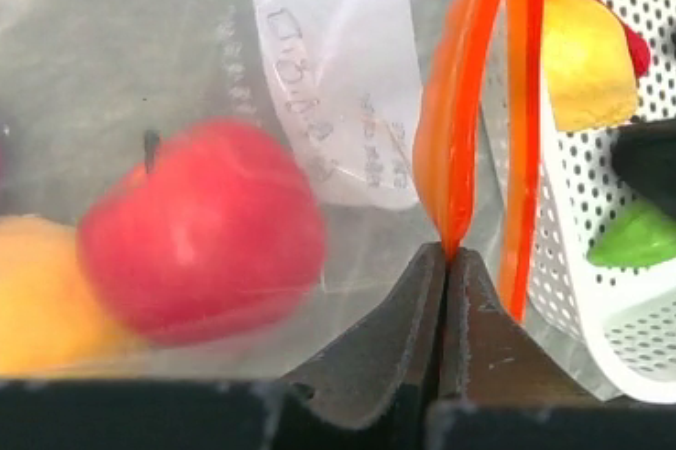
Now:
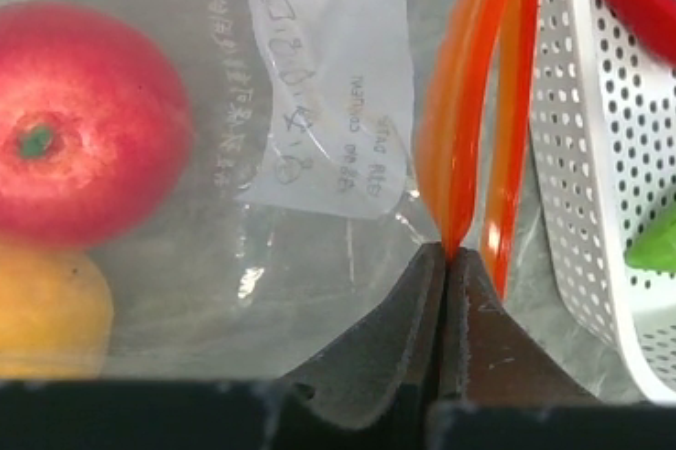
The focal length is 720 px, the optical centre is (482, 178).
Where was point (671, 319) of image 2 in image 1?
[638, 314]
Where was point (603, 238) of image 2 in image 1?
[562, 238]
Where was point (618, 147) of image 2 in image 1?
[574, 151]
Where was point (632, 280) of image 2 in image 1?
[598, 278]
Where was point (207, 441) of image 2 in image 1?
on the gripper
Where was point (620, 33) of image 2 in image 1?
hidden
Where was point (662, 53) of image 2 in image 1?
hidden
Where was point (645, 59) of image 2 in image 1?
hidden
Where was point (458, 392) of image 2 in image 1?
on the gripper
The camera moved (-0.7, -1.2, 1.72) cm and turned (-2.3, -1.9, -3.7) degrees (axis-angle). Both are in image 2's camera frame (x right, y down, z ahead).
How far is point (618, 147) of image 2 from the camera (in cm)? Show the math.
In image 1: (574, 151)
Lens distortion: small
With the camera's turn undone = (574, 151) rotated by (2.3, 1.9, 3.7) degrees = (601, 129)
Shift in y = 129 - 147 = -18 px
Pixels from centre = 129 - 178 = -49 px
Depth = (focal length * move down - pixels from centre * move ahead) / shift = (720 * (-1.2) - (-49) * 1.72) / (-18) = (-864 - (-84.28)) / (-18) = -779.72 / (-18) = 43.3 cm
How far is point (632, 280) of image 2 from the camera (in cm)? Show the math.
In image 1: (598, 278)
Lens distortion: small
With the camera's turn undone = (598, 278) rotated by (2.3, 1.9, 3.7) degrees = (616, 257)
Shift in y = 257 - 280 = -23 px
Pixels from centre = 257 - 178 = 79 px
Depth = (focal length * move down - pixels from centre * move ahead) / shift = (720 * (-1.2) - 79 * 1.72) / (-23) = (-864 - 135.88) / (-23) = -999.88 / (-23) = 43.5 cm
